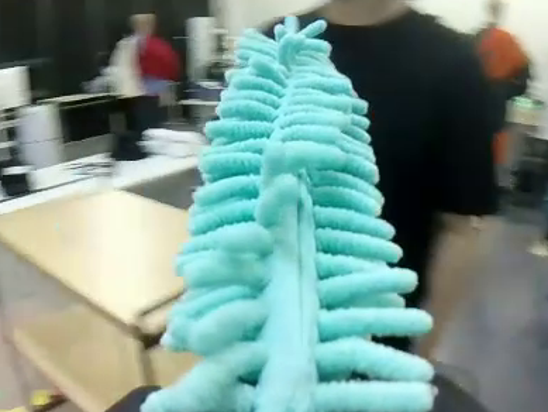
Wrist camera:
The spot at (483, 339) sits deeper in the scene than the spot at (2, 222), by 1.62 m.
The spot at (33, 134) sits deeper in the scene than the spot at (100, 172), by 2.70 m.
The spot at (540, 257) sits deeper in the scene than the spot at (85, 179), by 0.90 m.
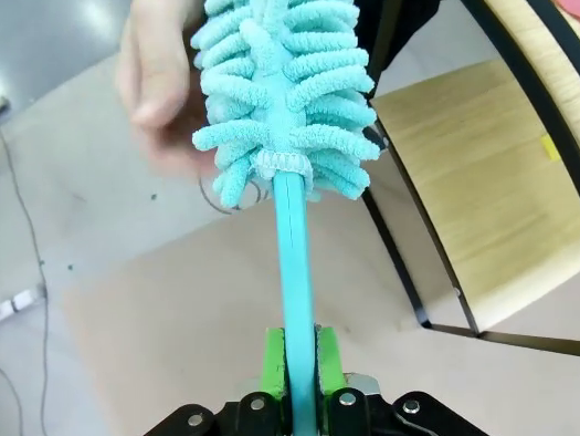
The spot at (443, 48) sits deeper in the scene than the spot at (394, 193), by 0.84 m.
